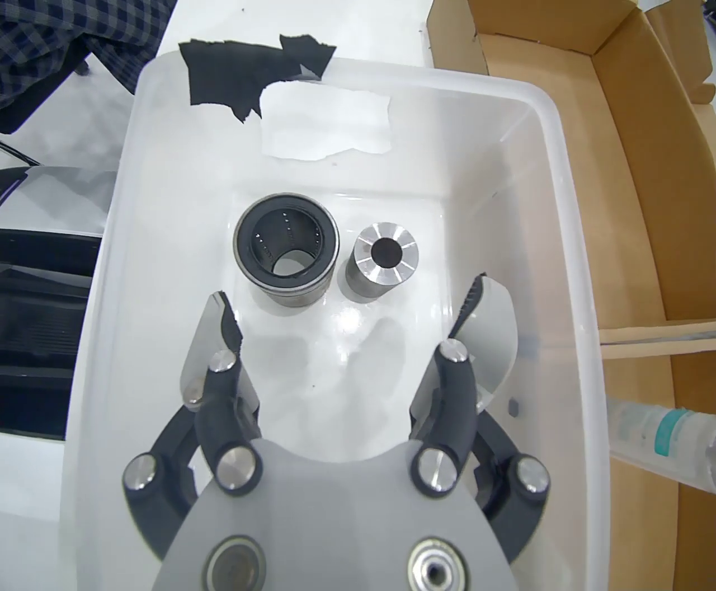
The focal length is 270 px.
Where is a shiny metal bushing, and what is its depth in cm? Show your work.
Position in the image: (384, 257)
Opposite edges: (353, 248), (412, 274)
Span in pixels = sqrt((412 - 353)**2 + (274 - 248)**2) = 64 px
Physical span ~ 3.6 cm
Distance from the camera = focal length * physical span / span in pixels = 270 * 3.6 / 64 = 15.2 cm
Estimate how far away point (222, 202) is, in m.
0.198
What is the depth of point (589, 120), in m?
0.247
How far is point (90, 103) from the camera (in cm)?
80.9
